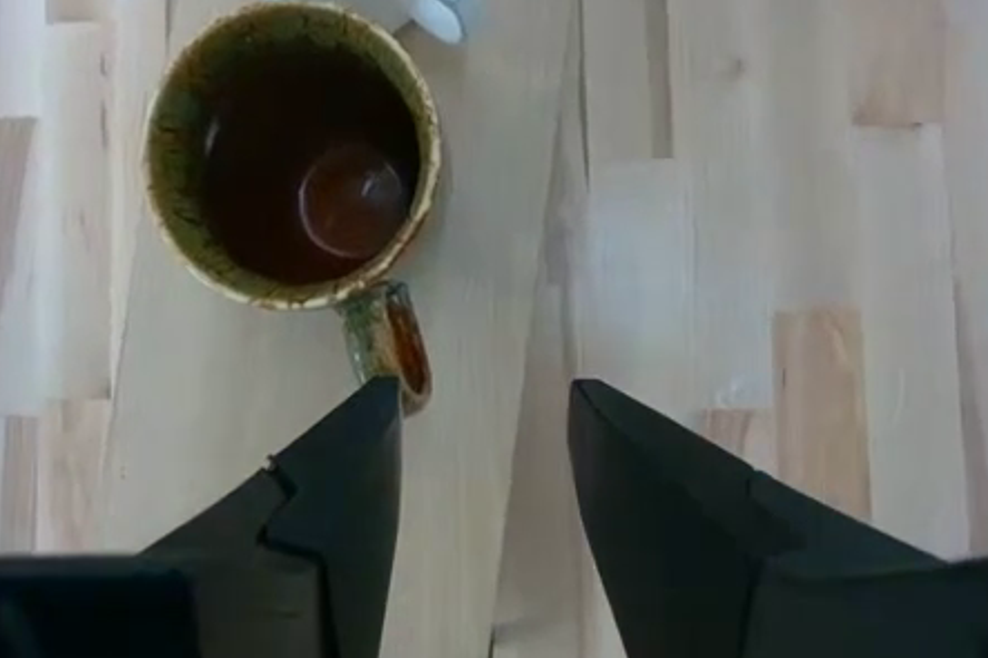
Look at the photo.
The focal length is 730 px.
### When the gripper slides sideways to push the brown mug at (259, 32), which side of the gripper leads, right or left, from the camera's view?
left

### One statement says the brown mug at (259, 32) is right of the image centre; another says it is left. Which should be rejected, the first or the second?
the first

